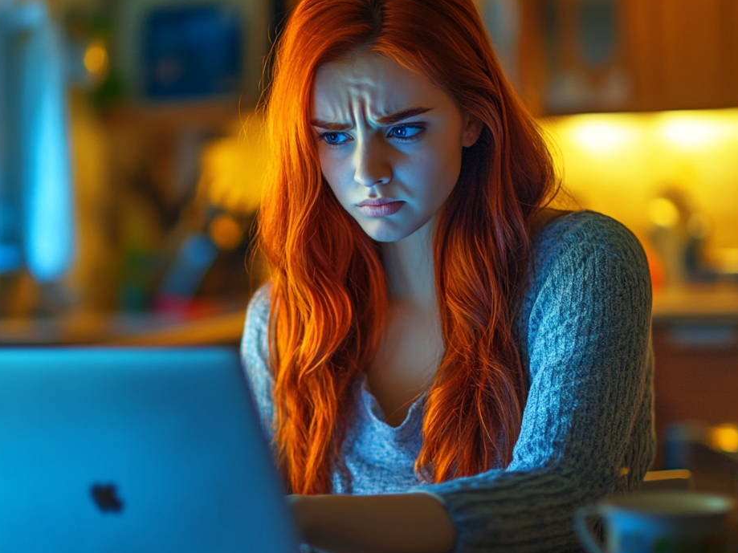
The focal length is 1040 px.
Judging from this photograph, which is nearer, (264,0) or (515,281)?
(515,281)

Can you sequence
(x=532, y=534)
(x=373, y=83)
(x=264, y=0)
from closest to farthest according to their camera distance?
(x=532, y=534) < (x=373, y=83) < (x=264, y=0)

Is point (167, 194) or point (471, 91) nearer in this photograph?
point (471, 91)

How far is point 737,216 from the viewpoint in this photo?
3.85 m

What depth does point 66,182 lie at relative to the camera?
10.3 feet

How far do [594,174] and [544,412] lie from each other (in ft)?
10.1

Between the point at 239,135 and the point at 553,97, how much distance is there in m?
1.13

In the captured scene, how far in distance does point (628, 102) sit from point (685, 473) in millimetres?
2701

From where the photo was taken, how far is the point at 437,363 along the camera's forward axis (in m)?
1.26

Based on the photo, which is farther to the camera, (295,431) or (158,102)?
(158,102)

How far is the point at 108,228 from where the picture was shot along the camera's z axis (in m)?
3.52

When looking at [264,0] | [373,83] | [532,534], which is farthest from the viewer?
[264,0]

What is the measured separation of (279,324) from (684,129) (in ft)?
9.49

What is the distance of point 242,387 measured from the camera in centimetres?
62

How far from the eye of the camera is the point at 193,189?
3684 millimetres

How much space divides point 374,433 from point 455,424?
11cm

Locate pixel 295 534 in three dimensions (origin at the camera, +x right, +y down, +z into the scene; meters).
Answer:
(-0.04, 0.16, 0.63)

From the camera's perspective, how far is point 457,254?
1242mm

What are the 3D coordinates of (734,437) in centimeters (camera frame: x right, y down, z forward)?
(92, 40, 263)

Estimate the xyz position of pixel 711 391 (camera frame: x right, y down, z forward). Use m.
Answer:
(1.07, 0.36, 3.27)

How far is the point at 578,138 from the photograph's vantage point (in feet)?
12.9

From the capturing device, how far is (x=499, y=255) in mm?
1212

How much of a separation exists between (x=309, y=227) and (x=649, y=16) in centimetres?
270
